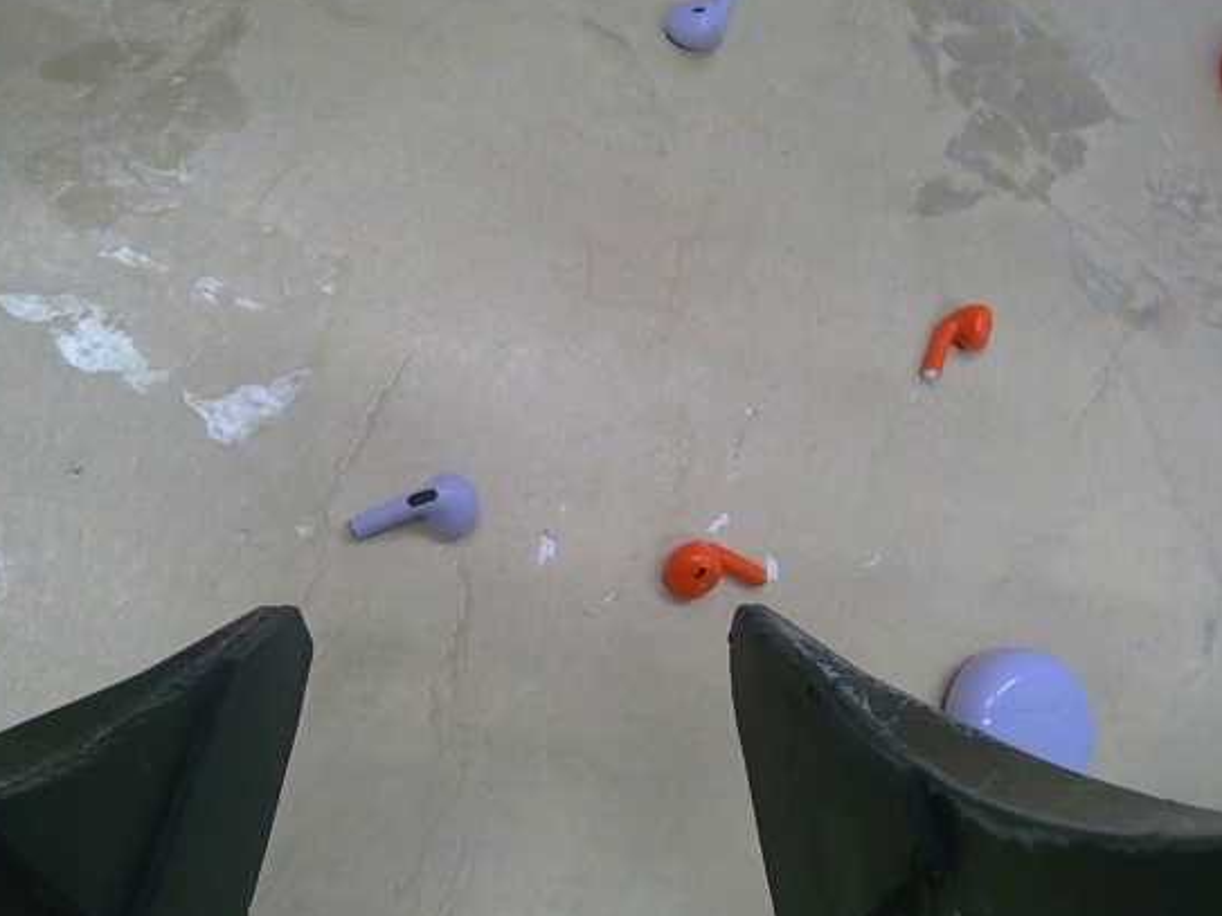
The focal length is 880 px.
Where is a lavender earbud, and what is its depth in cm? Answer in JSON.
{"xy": [444, 503], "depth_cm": 22.0}
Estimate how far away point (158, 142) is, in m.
0.223
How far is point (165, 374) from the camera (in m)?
0.216
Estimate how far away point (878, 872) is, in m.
0.083
